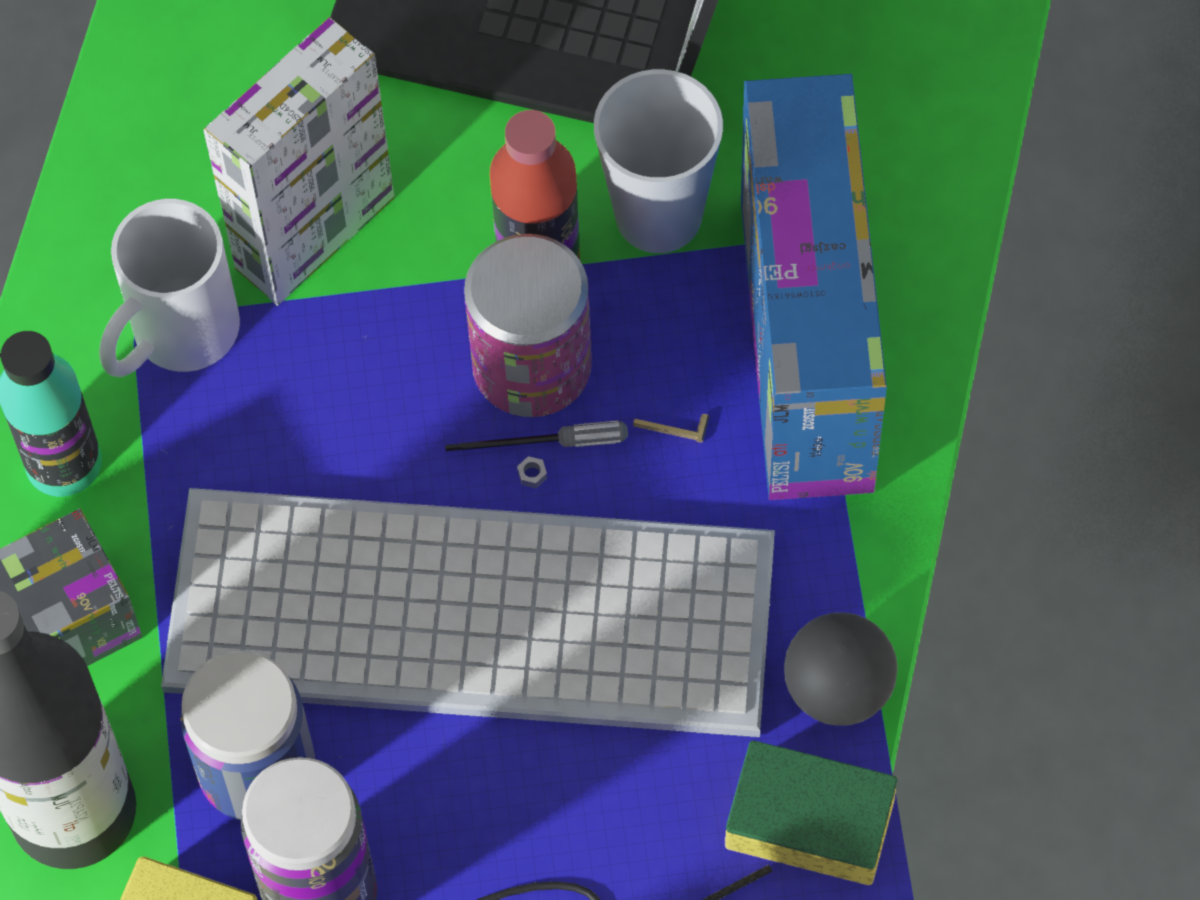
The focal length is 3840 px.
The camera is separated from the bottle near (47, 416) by 7 feet.
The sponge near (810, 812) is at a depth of 7 feet.
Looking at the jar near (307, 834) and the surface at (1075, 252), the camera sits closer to the jar near (307, 834).
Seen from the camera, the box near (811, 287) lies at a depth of 7 feet.
